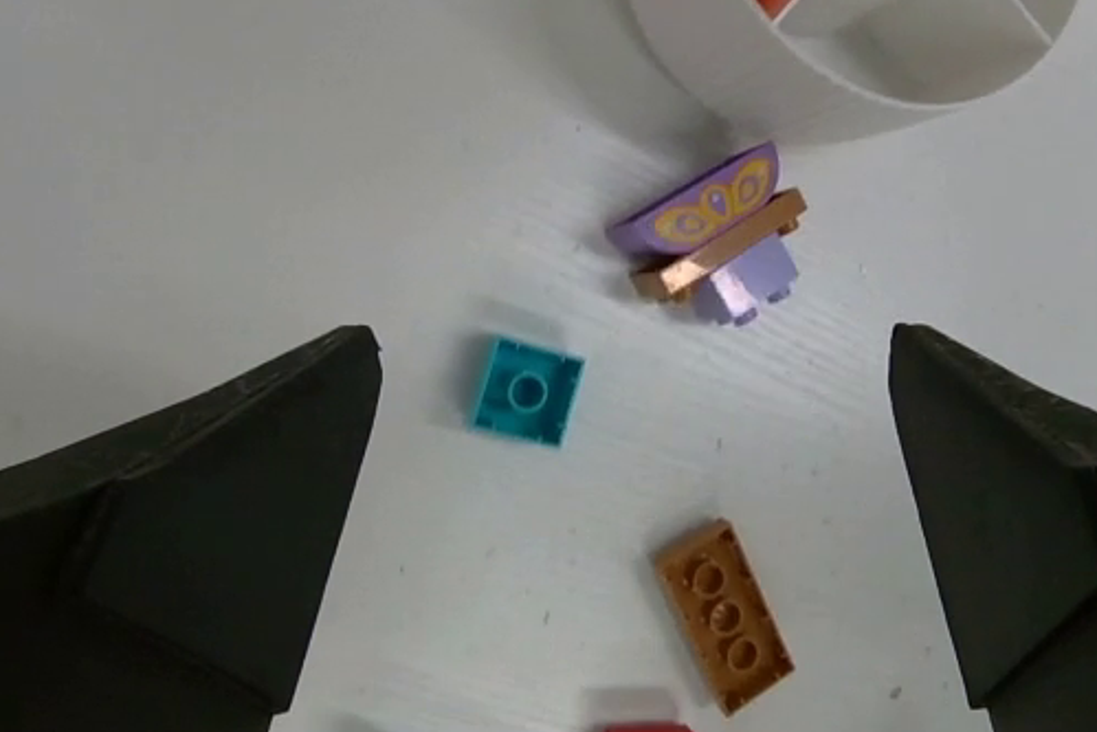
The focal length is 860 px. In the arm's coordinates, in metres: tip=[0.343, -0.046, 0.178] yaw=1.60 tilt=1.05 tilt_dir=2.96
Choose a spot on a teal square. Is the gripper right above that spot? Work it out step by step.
Teal square: at (526, 387)
Where the gripper would land: (494, 351)
Gap right in the image ≈ 0.011 m
Gap up in the image ≈ -0.012 m
Image right, in the arm's axes = (cos(yaw), sin(yaw)) = (cos(1.60), sin(1.60)) = (-0.029, 1.000)
Image up, in the arm's axes = (-sin(yaw), cos(yaw)) = (-1.000, -0.029)
Move = gap right · image right + gap up · image up = 0.011 · (-0.029, 1.000) + (-0.012) · (-1.000, -0.029) = (0.012, 0.011) m
New position = tip + move = (0.343, -0.046) + (0.012, 0.011) = (0.355, -0.035) m
Length of the move = √(0.012² + 0.011²) = 0.016 m
Lined up (within 0.02 m)? 0.016 < 0.02, so yes
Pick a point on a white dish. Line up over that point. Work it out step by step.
White dish: at (689, 40)
Where the gripper would land: (494, 351)
Gap right in the image ≈ 0.055 m
Gap up in the image ≈ 0.099 m
Image right, in the arm's axes = (cos(yaw), sin(yaw)) = (cos(1.60), sin(1.60)) = (-0.029, 1.000)
Image up, in the arm's axes = (-sin(yaw), cos(yaw)) = (-1.000, -0.029)
Move = gap right · image right + gap up · image up = 0.055 · (-0.029, 1.000) + 0.099 · (-1.000, -0.029) = (-0.101, 0.052) m
New position = tip + move = (0.343, -0.046) + (-0.101, 0.052) = (0.242, 0.006) m
Length of the move = √((-0.101)² + 0.052²) = 0.114 m
Lined up before the move (within 0.02 m)? 0.114 ≥ 0.02, so no
